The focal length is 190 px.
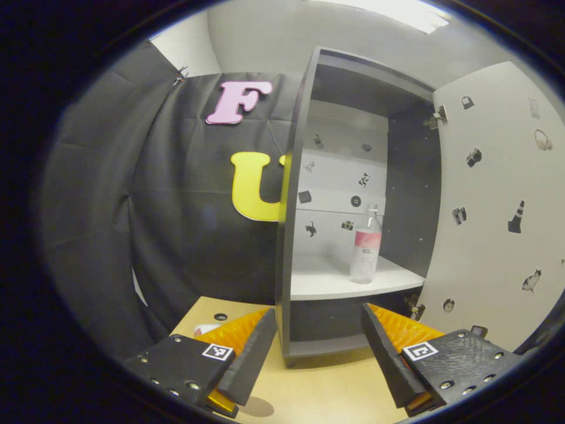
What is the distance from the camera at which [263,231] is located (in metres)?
0.766

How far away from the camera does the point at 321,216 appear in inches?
24.48

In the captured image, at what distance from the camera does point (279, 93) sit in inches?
30.58

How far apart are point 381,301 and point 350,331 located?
195 millimetres

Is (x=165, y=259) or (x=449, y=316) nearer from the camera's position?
(x=449, y=316)

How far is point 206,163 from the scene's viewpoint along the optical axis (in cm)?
75.4

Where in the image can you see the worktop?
(319, 388)

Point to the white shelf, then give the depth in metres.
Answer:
[325, 280], 0.411 metres

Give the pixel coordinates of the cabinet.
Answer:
[296,194]

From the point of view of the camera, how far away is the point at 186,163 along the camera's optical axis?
74.4 cm

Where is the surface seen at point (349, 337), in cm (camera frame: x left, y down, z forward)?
(-16.6, 39.9, 38.7)

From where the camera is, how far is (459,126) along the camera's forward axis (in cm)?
24.4

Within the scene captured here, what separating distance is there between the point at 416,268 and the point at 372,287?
0.587ft

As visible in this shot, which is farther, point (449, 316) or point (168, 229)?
point (168, 229)

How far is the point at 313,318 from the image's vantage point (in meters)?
0.500

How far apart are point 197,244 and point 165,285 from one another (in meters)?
0.349

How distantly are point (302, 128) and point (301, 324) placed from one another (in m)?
0.573

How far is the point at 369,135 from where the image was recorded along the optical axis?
605 mm

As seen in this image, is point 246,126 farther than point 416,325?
Yes

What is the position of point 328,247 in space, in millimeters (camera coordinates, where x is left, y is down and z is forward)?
(-157, 140, 631)
